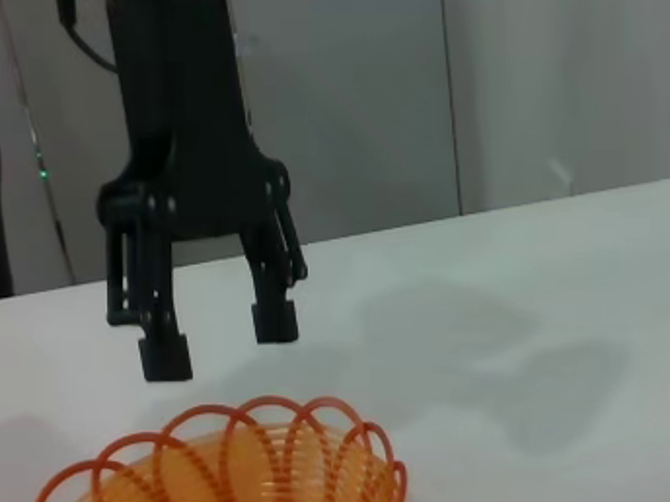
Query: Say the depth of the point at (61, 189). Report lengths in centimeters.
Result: 212.8
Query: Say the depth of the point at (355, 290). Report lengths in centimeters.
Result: 72.1
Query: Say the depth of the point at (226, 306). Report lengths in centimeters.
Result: 71.7
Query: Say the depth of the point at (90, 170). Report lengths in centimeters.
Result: 211.9
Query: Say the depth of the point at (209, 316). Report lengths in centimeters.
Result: 70.9
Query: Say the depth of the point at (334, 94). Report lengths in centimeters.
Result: 211.3
